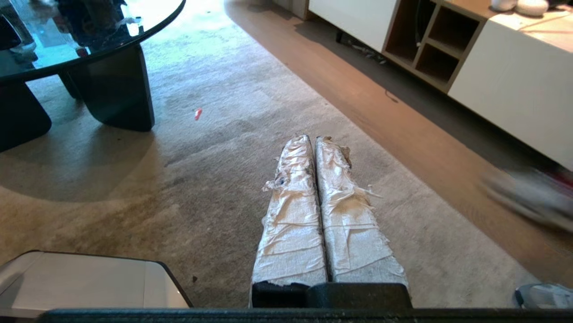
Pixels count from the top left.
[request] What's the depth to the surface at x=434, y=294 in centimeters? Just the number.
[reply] 73.8
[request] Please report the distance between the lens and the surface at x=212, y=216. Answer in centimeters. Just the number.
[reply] 83.5
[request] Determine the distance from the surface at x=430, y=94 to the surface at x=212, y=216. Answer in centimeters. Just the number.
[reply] 113.0
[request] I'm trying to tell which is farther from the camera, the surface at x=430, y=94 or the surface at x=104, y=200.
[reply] surface at x=430, y=94
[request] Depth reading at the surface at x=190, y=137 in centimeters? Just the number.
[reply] 104.6
